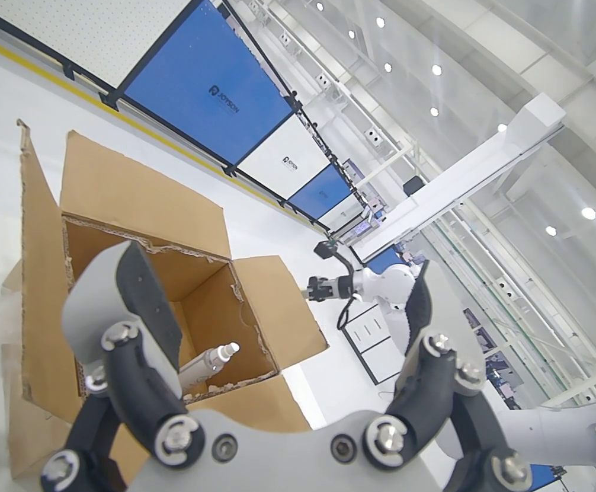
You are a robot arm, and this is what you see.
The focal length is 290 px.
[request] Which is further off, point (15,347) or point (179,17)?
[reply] Point (179,17)
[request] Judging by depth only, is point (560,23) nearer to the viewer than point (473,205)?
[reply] Yes
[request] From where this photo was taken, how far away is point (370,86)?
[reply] Roughly 19.9 ft
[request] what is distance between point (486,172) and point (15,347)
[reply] Roughly 17.8 ft
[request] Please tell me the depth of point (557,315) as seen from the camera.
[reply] Roughly 17.3 ft
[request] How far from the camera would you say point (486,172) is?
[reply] Roughly 14.6 ft
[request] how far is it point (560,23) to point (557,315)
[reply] Roughly 15.8 ft
